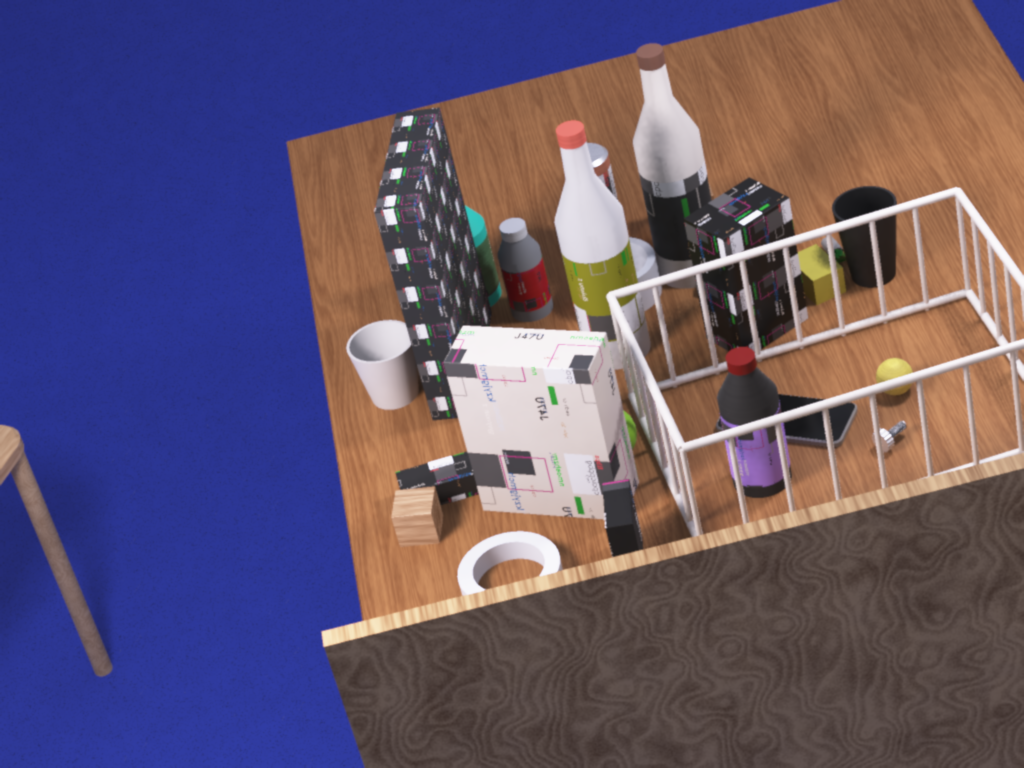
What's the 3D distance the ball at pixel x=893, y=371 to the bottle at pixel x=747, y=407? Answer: 0.22 m
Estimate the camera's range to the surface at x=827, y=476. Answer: 2.66 m
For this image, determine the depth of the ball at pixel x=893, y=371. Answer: 2.71 m
